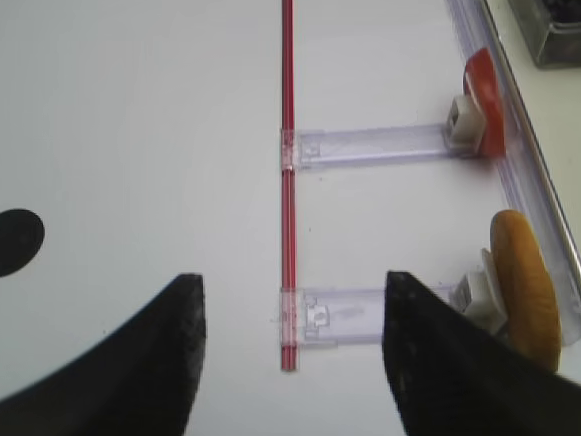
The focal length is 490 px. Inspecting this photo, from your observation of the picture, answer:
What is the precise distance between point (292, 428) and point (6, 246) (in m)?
0.261

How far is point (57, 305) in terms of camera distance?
14.14 inches

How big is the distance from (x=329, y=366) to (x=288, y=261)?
3.07 inches

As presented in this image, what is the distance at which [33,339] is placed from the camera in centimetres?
34.9

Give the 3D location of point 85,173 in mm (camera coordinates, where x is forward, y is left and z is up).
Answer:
(417, 174, 38)

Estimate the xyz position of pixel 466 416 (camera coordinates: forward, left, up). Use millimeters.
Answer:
(72, -25, -28)

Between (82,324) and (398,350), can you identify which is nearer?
(398,350)

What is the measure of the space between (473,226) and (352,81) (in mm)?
171

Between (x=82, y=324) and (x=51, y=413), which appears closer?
(x=51, y=413)

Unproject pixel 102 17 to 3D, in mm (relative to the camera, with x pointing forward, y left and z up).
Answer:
(522, 202, 216)

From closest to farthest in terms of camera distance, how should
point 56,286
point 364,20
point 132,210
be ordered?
point 56,286 → point 132,210 → point 364,20

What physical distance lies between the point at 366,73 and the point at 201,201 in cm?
19.0

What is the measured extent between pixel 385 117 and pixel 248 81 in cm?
13.3

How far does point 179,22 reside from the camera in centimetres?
50.4

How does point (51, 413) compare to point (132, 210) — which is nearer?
point (51, 413)

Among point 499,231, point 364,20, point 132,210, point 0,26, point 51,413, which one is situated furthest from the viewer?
point 0,26

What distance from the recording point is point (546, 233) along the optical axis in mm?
344

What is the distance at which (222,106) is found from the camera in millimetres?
439

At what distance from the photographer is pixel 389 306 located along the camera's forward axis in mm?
113

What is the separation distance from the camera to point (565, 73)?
414 millimetres

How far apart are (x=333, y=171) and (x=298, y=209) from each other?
0.044 m

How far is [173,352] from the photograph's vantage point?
0.095 meters

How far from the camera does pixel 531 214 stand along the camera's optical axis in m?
0.354
